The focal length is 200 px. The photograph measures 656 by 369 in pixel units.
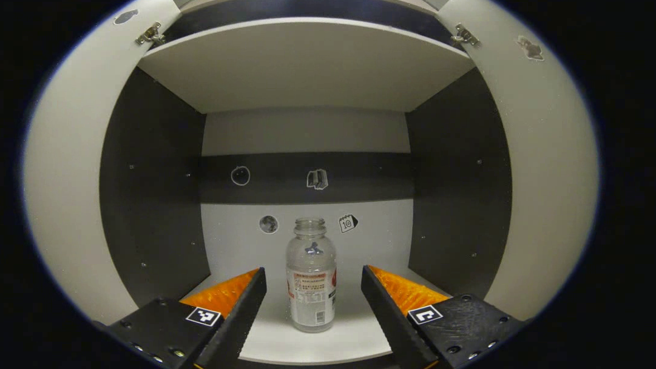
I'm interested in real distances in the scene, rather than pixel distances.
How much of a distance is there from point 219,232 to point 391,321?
39.4cm

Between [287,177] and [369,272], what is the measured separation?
28.8 cm

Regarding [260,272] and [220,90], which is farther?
[220,90]

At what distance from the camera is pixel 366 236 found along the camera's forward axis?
16.05 inches

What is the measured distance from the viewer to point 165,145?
0.226m

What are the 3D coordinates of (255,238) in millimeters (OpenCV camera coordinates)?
(-150, 127, 375)

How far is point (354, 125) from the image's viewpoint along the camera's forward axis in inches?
15.85

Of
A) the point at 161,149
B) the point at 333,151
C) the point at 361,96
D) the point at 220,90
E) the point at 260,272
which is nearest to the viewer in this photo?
the point at 260,272

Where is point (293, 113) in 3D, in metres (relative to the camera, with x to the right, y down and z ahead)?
(-0.071, -0.168, 0.384)

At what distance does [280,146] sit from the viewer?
1.252ft

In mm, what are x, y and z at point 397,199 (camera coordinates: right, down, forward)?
(153, 37, 416)

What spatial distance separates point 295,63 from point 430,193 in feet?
1.161

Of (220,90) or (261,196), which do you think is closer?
(220,90)

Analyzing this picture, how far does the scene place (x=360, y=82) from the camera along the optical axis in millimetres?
289

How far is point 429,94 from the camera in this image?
0.309 metres

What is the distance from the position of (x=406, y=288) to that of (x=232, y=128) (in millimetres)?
422

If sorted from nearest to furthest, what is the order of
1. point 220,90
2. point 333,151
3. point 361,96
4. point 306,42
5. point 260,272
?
point 260,272 < point 306,42 < point 220,90 < point 361,96 < point 333,151

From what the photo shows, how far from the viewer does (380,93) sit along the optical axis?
1.074 feet

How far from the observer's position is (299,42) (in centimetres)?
17.8

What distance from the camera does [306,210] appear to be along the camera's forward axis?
0.389m

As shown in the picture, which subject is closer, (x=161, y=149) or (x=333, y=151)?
(x=161, y=149)

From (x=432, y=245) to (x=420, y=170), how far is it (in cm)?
18.1

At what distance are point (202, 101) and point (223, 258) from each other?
1.251 feet
